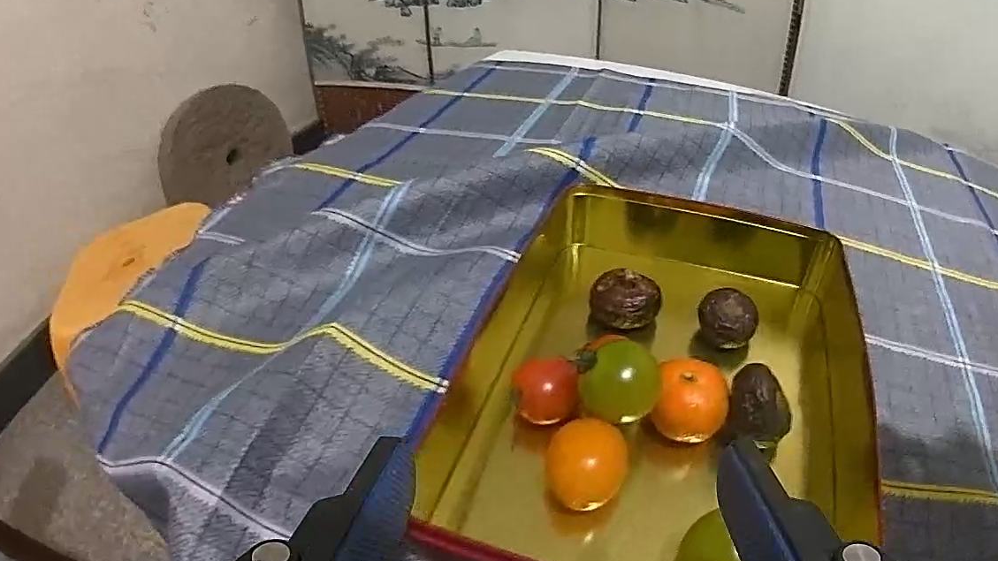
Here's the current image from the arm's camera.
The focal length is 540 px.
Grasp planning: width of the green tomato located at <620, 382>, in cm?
3.4 cm wide.
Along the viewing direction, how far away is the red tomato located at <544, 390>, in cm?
Around 23.9 cm.
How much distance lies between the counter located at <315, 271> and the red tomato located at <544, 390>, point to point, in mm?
My estimate is 190 mm.
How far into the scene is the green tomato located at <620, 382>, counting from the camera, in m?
Approximately 0.221 m.
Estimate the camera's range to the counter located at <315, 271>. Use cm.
Roughly 33.2 cm.
